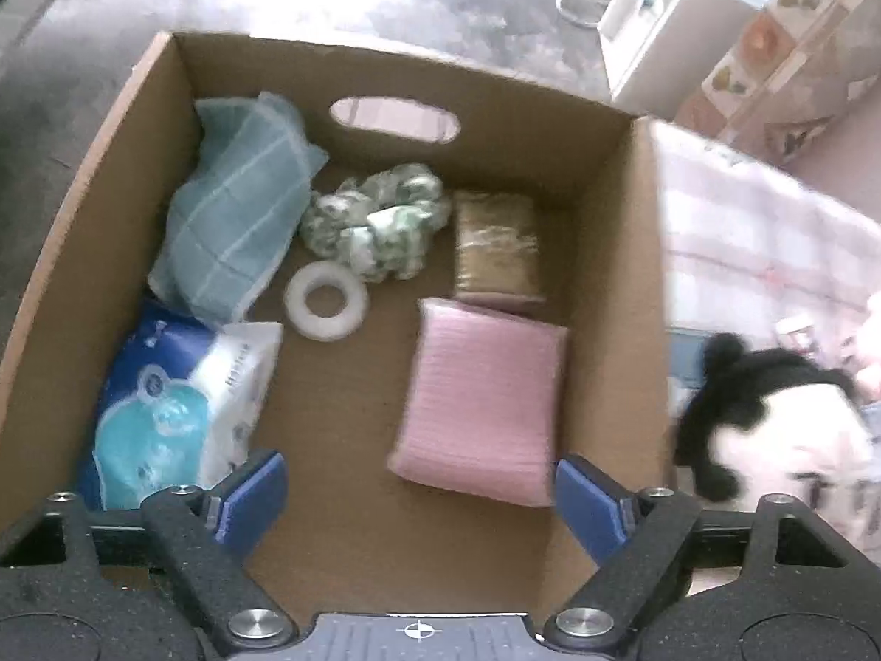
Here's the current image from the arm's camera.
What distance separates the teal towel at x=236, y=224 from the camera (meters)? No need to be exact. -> Estimated at 0.29 meters.
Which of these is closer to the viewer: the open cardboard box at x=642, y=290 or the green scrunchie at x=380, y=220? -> The open cardboard box is closer.
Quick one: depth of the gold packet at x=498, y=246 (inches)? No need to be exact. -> The camera is 13 inches from the gold packet at x=498, y=246.
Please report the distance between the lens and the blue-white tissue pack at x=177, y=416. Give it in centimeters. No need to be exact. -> I'd estimate 25 centimeters.
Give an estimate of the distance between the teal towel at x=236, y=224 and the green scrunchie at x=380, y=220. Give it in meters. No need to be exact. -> The distance is about 0.08 meters.
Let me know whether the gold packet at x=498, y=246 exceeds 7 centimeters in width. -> no
